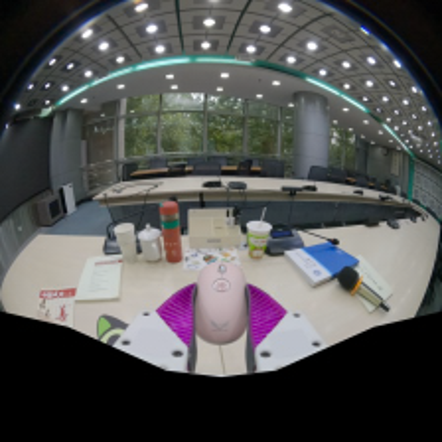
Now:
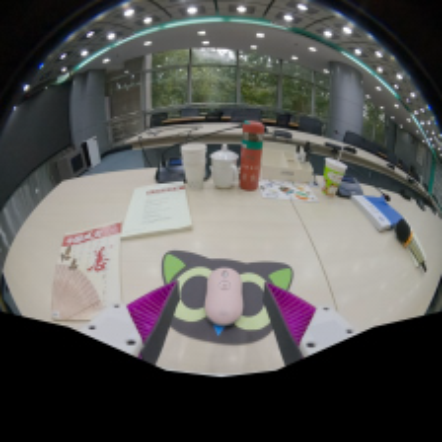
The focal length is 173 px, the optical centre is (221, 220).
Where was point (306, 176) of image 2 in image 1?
[234, 240]
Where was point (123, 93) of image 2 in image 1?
[100, 137]
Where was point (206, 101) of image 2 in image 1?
[177, 149]
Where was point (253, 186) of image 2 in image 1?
[177, 259]
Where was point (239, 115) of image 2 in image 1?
[202, 165]
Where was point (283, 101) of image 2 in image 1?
[250, 144]
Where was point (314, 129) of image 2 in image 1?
[276, 171]
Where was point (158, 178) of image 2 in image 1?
[106, 249]
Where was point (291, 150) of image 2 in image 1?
[221, 216]
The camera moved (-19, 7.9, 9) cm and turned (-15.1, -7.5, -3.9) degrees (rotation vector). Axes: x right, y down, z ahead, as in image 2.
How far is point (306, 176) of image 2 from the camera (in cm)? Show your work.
In image 1: (234, 240)
Lens distortion: too large to triangulate
Depth by eye: about 61.7 cm
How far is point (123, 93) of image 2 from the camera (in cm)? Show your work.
In image 1: (100, 137)
Lens distortion: too large to triangulate
Depth by eye: about 329.2 cm
